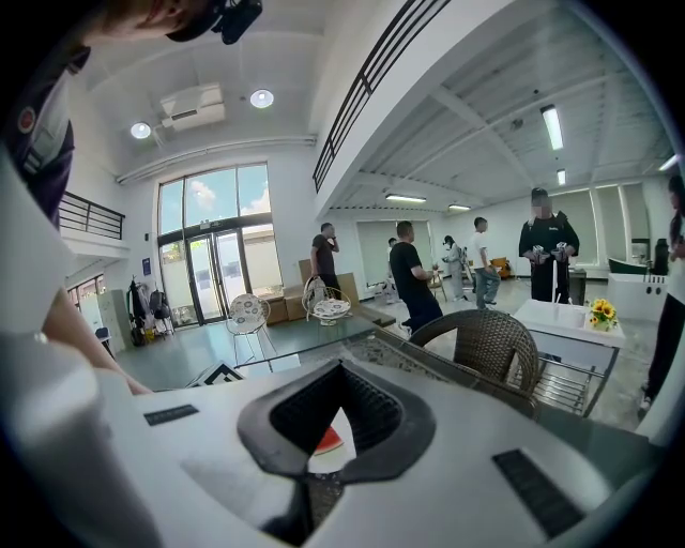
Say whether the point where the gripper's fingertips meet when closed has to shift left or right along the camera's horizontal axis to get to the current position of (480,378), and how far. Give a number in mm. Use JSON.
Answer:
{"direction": "right", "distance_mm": 309}

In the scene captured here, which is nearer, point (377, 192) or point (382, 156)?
point (382, 156)

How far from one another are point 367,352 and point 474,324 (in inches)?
18.13

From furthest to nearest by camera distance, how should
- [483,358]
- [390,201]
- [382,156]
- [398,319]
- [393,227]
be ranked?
[393,227], [390,201], [398,319], [382,156], [483,358]

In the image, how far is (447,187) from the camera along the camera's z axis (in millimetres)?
3279

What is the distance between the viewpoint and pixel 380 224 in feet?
15.426

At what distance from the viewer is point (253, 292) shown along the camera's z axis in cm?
382.1

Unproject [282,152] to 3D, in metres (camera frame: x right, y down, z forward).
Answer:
(-1.669, -3.446, 3.542)

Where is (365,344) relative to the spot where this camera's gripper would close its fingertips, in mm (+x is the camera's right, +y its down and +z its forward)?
(84, 177, 456)

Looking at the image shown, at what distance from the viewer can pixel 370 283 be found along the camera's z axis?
183.09 inches

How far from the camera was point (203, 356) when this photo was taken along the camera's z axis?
187.2 centimetres

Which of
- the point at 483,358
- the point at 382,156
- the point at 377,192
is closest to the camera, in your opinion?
the point at 483,358

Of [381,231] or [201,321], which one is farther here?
[381,231]

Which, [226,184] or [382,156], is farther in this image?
[226,184]

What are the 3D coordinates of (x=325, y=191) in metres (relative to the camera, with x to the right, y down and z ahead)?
(-0.367, -1.804, 3.015)

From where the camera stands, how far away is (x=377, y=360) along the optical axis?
45.7 centimetres

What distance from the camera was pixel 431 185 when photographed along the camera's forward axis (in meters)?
3.175

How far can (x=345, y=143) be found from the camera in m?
1.984

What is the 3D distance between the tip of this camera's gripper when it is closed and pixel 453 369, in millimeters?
386

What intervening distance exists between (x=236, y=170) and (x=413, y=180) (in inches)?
172.78

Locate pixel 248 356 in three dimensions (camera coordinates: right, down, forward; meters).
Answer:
(-1.263, 1.014, 1.858)

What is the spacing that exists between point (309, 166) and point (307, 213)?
54.53 inches

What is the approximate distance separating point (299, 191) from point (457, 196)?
13.829 feet

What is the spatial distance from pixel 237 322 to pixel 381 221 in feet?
14.787

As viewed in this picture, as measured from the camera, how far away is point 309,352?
1.820ft

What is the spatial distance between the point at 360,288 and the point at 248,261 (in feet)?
9.943

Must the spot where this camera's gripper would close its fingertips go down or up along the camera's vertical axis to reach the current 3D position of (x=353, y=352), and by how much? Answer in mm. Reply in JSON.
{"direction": "down", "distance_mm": 193}
